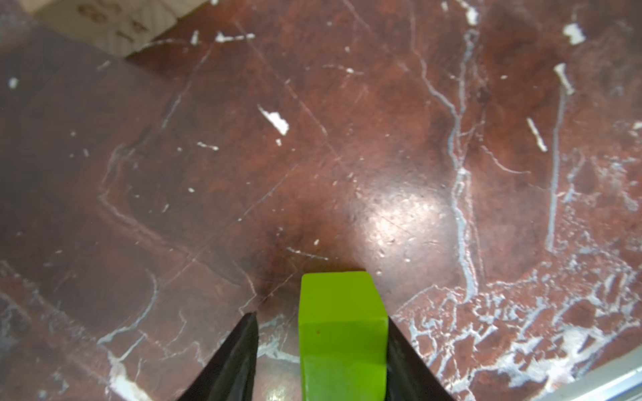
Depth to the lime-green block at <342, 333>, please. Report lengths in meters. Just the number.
0.073

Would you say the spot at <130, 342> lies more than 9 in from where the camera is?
no

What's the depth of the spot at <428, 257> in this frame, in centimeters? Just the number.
10.2

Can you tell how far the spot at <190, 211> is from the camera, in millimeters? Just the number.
94

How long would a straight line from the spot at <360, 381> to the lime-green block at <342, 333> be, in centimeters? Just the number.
1.8

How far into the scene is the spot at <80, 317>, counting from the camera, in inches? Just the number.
4.0

